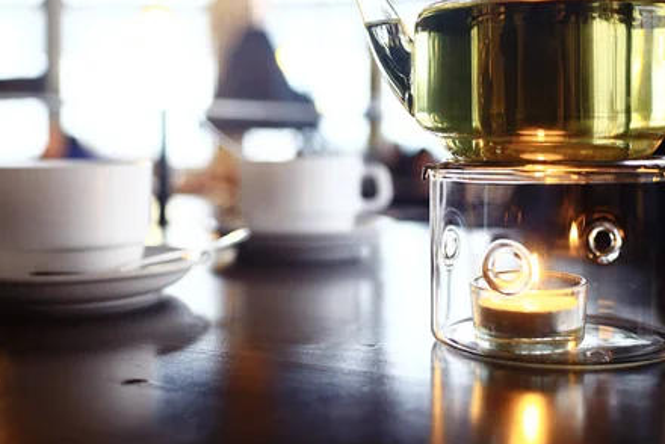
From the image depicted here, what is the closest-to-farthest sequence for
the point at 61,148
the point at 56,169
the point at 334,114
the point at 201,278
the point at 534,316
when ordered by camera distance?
the point at 534,316 → the point at 56,169 → the point at 201,278 → the point at 61,148 → the point at 334,114

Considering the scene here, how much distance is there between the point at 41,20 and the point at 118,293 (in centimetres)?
598

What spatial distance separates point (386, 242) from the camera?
32.4 inches

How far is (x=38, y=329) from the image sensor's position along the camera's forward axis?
0.44m

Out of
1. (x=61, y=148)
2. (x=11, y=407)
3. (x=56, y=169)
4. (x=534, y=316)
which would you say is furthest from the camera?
(x=61, y=148)

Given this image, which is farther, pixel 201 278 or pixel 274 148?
pixel 274 148

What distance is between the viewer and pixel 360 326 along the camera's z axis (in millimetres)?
443

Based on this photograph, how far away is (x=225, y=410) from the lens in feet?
1.00

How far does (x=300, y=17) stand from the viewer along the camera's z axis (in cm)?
554

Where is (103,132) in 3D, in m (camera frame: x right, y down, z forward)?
(-1.57, -0.62, 5.61)

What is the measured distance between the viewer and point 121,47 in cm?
598

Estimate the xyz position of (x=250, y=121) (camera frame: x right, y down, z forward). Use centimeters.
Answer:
(-23, -28, 230)

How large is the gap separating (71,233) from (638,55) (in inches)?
12.8

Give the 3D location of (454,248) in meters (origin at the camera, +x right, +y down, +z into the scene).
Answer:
(0.06, 0.01, 0.42)

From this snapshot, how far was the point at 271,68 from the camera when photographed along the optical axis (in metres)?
2.80

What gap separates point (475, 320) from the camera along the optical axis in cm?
40

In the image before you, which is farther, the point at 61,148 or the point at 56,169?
the point at 61,148

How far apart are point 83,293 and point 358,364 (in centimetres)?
18

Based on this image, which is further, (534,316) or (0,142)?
(0,142)

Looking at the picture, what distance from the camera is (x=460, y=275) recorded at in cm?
43

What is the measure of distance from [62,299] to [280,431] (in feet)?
0.75

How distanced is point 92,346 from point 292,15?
212 inches

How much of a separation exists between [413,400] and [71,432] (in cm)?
12
